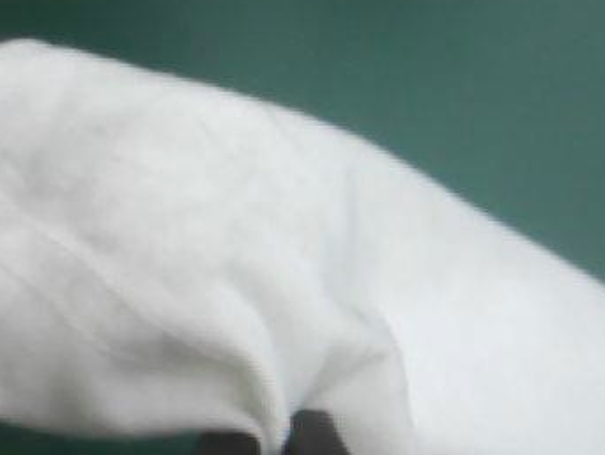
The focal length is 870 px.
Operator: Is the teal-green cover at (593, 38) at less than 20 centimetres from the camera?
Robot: no
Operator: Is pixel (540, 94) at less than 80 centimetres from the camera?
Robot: yes
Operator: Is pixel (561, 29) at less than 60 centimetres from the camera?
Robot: yes
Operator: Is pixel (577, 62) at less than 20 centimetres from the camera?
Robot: no
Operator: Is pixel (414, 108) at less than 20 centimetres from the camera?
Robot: no
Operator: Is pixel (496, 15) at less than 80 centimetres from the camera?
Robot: yes
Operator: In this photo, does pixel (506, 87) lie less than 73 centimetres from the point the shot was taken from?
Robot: yes
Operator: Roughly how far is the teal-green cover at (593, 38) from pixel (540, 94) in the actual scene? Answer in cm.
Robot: 3.8
